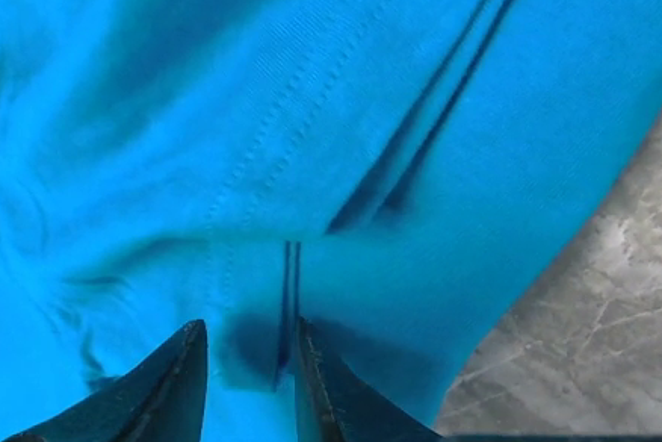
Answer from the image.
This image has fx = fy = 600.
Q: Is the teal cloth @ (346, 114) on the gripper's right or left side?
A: right
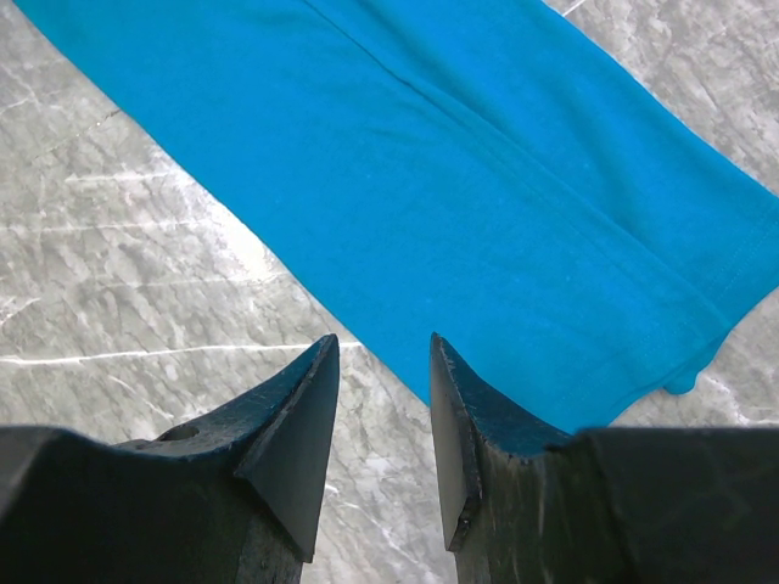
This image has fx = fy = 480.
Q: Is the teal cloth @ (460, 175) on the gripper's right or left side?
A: right
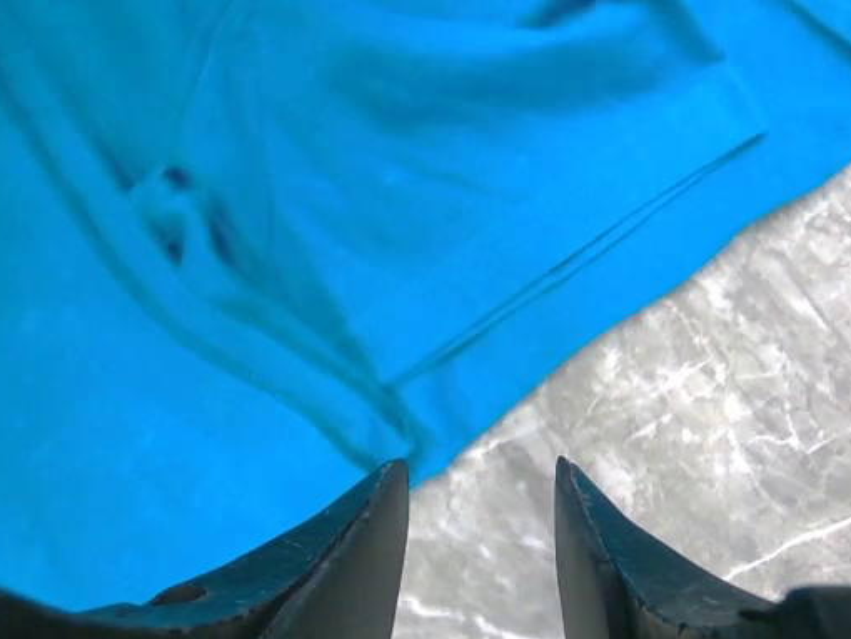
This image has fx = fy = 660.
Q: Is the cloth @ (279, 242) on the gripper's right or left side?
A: left
